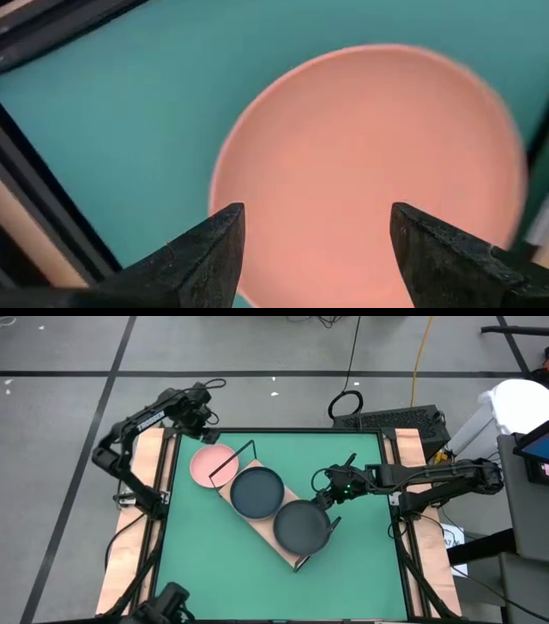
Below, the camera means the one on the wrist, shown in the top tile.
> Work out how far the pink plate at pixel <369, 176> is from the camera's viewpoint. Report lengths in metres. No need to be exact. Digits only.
0.20
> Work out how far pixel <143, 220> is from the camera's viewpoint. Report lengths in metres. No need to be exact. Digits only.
0.20
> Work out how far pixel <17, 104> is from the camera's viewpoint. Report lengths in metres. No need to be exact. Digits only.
0.18
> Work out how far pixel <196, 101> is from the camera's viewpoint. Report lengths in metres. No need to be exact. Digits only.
0.19
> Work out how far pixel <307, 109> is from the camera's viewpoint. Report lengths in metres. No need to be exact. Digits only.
0.19
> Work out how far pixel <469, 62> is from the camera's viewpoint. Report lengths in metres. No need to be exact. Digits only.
0.19
